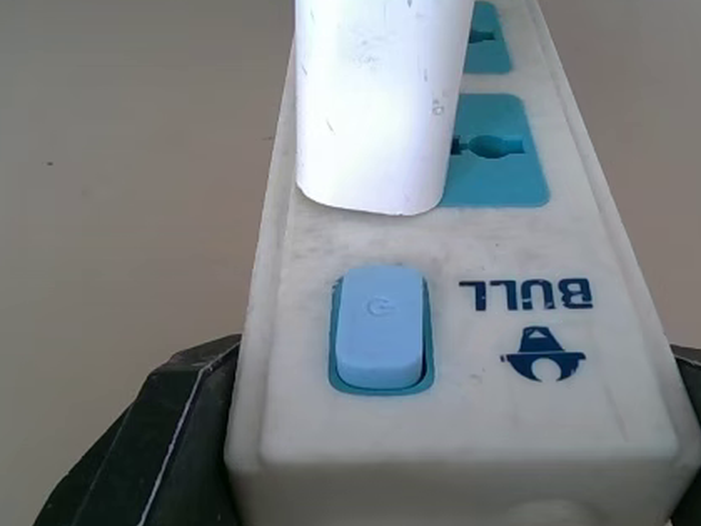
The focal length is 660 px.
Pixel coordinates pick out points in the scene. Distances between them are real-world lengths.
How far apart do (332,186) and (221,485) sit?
44mm

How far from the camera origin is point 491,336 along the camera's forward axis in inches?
3.25

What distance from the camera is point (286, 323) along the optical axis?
0.09m

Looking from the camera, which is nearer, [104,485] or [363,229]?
[104,485]

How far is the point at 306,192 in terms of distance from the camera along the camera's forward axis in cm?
10.0

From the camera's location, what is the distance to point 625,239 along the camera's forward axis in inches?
3.69

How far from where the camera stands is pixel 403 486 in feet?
0.24

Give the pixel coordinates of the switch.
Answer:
[378,331]

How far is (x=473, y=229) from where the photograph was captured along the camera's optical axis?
96 millimetres

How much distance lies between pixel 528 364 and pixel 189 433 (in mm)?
40

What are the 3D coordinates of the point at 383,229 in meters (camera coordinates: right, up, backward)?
(0.005, 0.005, -0.096)

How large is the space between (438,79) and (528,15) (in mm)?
70

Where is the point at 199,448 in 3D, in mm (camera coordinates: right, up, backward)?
(-16, -20, -70)

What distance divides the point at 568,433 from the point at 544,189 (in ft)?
0.14

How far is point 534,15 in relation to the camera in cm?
14.3

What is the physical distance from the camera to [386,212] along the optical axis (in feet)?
0.32
